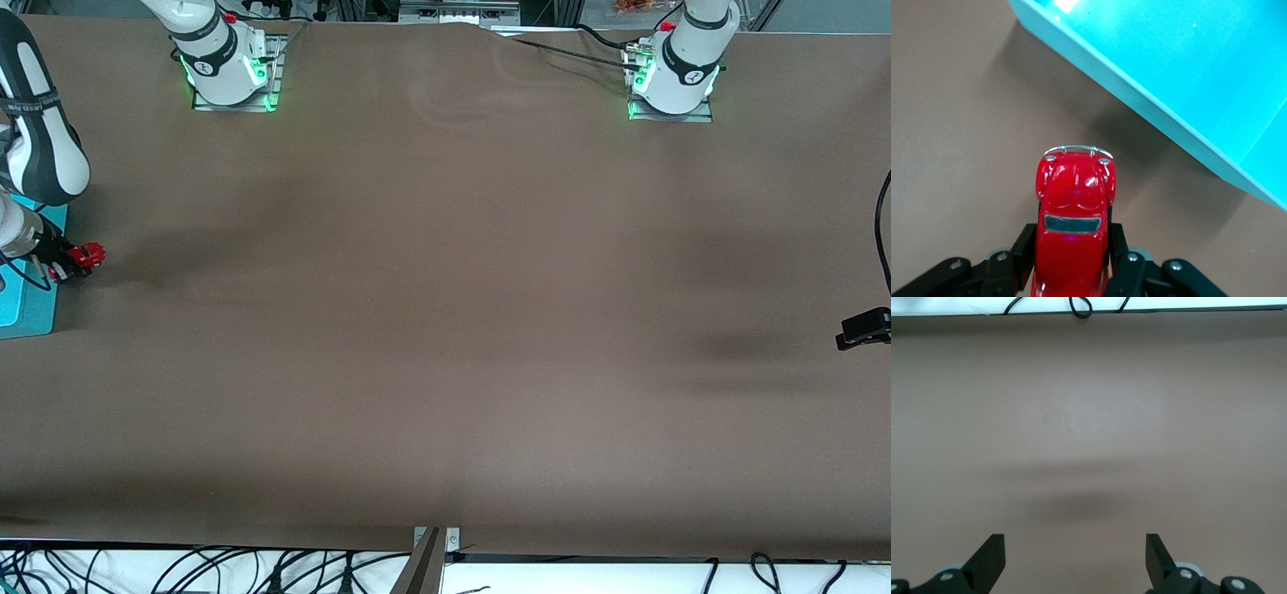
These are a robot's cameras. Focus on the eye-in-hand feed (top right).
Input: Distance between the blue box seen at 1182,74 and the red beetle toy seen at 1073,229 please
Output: 21.8 cm
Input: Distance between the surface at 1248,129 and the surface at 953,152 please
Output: 33.3 cm
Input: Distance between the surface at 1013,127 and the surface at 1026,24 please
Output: 9.4 cm
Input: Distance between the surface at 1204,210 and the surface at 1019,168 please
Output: 22.9 cm
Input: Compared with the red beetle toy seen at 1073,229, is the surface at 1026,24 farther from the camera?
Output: yes
